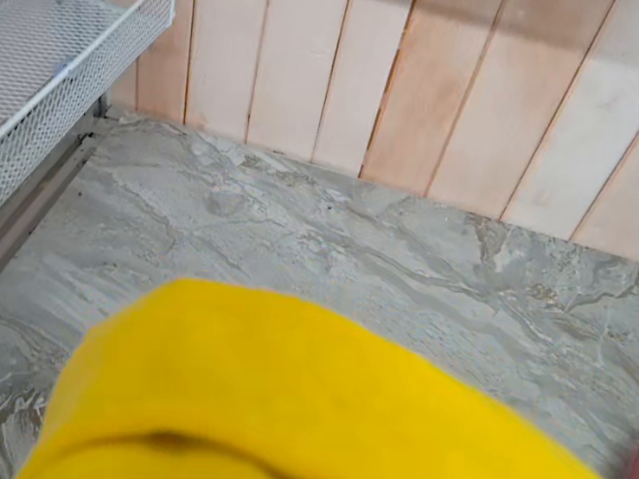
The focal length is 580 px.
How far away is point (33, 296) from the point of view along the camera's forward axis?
391 mm

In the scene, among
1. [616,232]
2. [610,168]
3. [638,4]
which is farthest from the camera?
[616,232]

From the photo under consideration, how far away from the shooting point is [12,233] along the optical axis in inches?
16.69

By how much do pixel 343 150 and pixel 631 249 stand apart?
0.27 meters

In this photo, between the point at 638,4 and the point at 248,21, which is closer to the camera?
the point at 638,4

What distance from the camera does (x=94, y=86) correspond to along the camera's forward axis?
1.132ft

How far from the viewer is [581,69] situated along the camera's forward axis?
19.53 inches

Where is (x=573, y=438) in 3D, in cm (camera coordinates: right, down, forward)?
(16.0, 11.8, 42.3)

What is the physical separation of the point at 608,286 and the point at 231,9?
389 mm

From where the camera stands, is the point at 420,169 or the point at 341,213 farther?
the point at 420,169

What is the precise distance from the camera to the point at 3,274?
0.40 m

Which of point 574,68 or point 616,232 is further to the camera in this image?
point 616,232

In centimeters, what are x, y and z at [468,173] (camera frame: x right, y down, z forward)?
(13.3, -6.0, 56.9)

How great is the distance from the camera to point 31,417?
1.110 ft

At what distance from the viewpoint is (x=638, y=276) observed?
547 millimetres

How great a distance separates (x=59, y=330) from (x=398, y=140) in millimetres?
339

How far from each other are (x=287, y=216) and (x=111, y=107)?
0.765 ft

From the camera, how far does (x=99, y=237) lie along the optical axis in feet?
1.44

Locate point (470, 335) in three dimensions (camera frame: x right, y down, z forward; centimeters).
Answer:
(10.6, 6.4, 46.0)

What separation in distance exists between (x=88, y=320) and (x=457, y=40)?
14.15 inches

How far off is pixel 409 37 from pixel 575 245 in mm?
225

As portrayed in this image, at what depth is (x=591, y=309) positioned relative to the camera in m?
0.51

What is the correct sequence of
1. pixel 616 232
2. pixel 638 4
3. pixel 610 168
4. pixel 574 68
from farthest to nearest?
1. pixel 616 232
2. pixel 610 168
3. pixel 574 68
4. pixel 638 4
